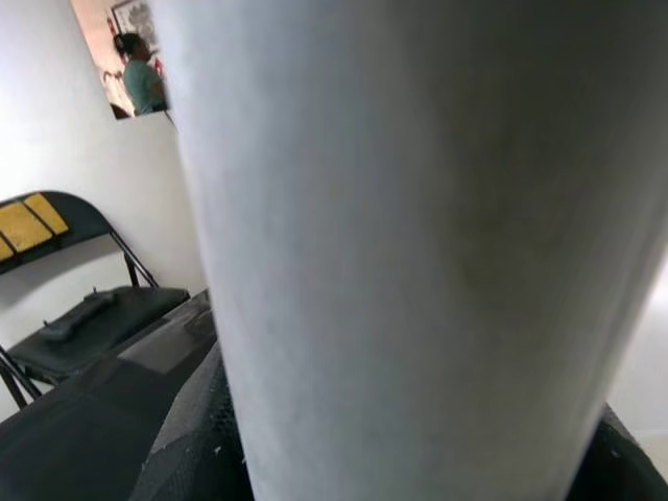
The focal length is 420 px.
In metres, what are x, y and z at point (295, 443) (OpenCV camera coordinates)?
(-0.006, 0.030, 0.064)

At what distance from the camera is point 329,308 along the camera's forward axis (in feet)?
0.185

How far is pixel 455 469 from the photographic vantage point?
0.064m

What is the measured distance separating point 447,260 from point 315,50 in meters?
0.030

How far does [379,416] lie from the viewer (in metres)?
0.060

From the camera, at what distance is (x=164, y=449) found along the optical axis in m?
0.063

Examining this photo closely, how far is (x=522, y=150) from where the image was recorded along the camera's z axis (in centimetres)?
5.0

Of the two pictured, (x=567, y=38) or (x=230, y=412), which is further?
(x=230, y=412)

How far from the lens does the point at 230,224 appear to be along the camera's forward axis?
6.0cm

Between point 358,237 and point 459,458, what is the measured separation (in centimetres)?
3.8

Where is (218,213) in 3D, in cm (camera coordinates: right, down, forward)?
(-1.7, -0.5, 6.1)

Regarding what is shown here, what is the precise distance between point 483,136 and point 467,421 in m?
0.040

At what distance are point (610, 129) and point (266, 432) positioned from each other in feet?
0.209

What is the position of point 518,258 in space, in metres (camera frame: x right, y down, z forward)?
(0.024, 0.001, 0.054)

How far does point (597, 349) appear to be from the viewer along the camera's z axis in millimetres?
61

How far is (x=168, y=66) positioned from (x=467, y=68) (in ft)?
0.135

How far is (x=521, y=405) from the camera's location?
0.060m

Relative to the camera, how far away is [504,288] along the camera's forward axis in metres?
0.054
